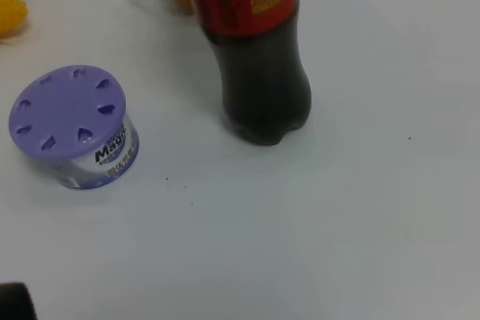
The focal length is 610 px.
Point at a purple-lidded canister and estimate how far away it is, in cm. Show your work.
Position in the image: (71, 126)
Edges: (46, 73), (102, 185)
Size in the image = √((102 - 46)² + (185 - 73)²) = 125 px
Actual size ≈ 8.8 cm
Depth = focal length × actual size / size in the image = 610 × 8.8 / 125 = 42.9 cm
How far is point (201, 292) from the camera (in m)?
0.390
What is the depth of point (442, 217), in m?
0.403
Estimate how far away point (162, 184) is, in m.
0.443
